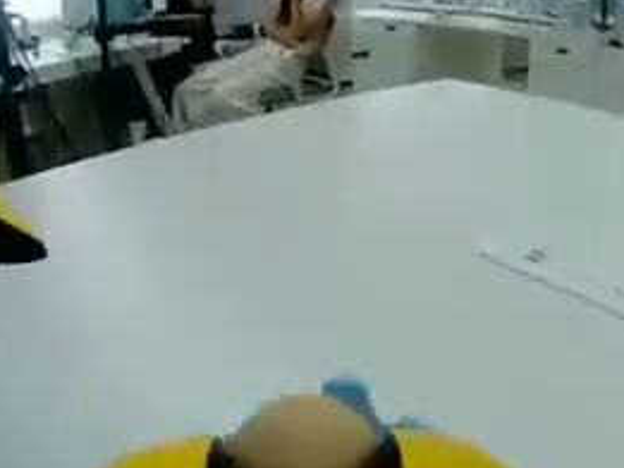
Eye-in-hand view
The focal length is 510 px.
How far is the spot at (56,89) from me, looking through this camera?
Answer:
Approximately 189.6 cm
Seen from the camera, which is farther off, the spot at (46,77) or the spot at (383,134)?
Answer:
The spot at (46,77)
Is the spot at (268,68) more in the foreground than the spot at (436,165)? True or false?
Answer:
False
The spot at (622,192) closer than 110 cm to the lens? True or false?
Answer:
True
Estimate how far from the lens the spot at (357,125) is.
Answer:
Approximately 68.8 cm
